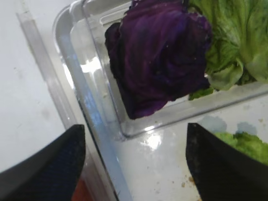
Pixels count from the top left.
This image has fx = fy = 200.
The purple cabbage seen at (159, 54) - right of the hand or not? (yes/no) Yes
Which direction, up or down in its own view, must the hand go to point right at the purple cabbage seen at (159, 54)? up
